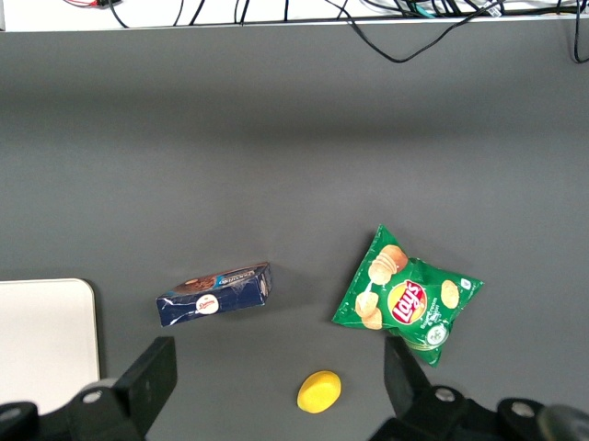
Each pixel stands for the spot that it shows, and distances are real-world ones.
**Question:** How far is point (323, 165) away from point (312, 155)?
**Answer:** Best guess: 25 millimeters.

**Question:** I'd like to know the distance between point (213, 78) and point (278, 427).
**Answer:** The distance is about 613 millimeters.

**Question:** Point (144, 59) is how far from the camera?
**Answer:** Roughly 606 millimeters.

